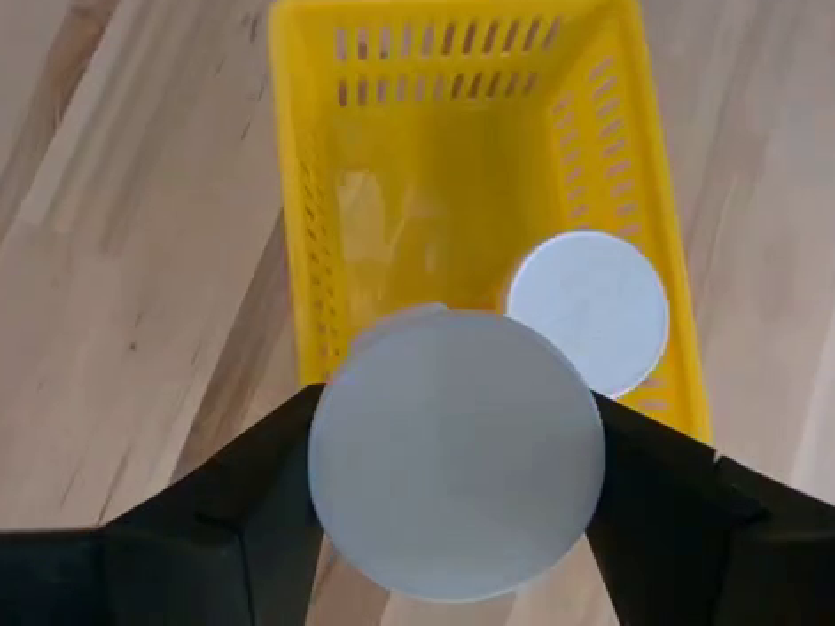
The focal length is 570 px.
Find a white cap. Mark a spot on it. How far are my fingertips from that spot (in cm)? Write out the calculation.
Where the fingertips would meet: pixel (457, 405), depth ≈ 10.9 cm
White cap: pixel (585, 289), depth ≈ 14.7 cm
Ahead = object depth - fingertip depth = 14.7 - 10.9 = 3.8 cm
Right of the fingertips ≈ 3.7 cm
Down from the fingertips ≈ -2.3 cm
Total distance = √(ahead² + right² + down²) = √(3.8² + 3.7² + (-2.3)²) = 5.8 cm
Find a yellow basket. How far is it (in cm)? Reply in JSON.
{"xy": [467, 109], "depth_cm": 22.0}
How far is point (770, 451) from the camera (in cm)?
22.2
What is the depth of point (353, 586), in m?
0.202
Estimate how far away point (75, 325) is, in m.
0.202
